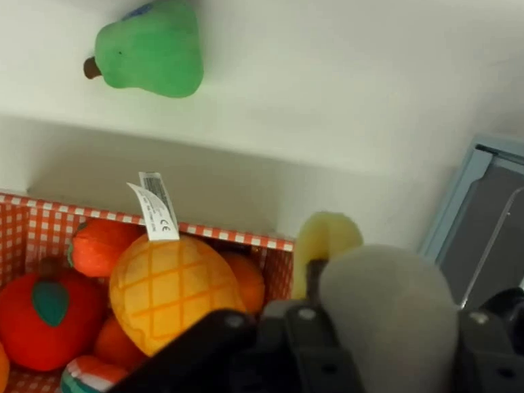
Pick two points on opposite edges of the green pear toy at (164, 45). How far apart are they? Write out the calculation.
Actual span ≈ 7.8 cm
Opposite edges: (97, 34), (202, 51)
Span in the image = √((202 - 97)² + (51 - 34)²) = 106 px
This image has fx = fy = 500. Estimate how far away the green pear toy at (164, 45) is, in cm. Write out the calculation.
Distance = focal length · actual span / span in the image = 500 · 7.8 / 106 = 36.8 cm
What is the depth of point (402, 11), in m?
0.371
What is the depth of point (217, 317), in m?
0.122
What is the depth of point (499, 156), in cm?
32.1
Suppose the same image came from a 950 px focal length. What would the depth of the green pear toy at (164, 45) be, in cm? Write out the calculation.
Distance = focal length · actual span / span in the image = 950 · 7.8 / 106 = 69.9 cm
